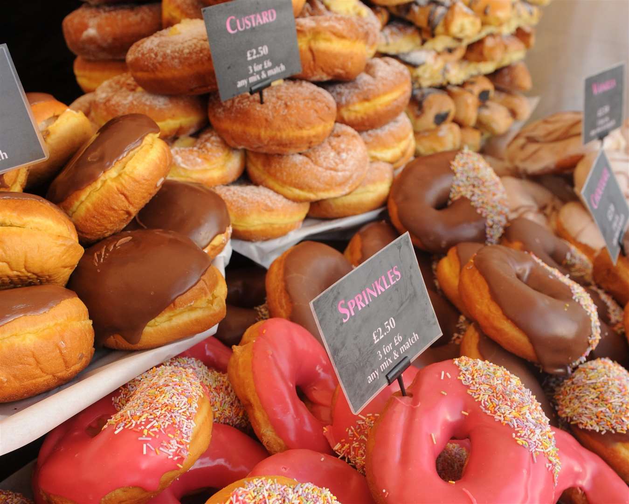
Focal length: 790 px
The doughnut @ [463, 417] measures 100 mm across.
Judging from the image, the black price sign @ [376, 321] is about 103 mm long.
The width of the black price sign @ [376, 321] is 71 mm.
